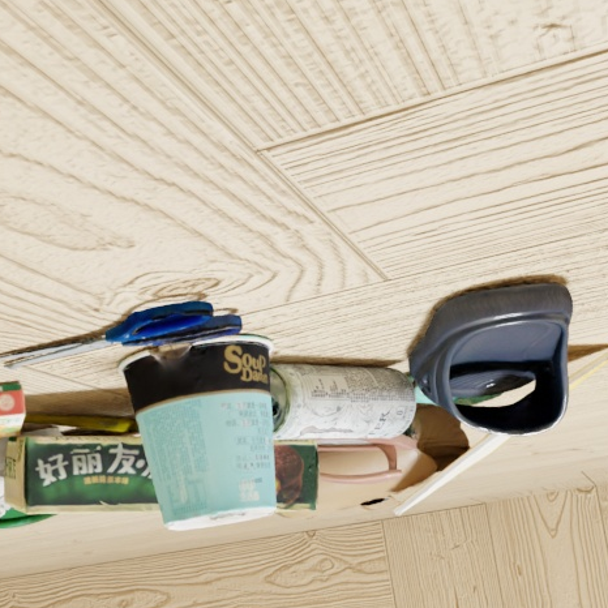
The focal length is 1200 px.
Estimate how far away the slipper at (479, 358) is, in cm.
87.1
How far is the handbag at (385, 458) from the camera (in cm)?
117.3
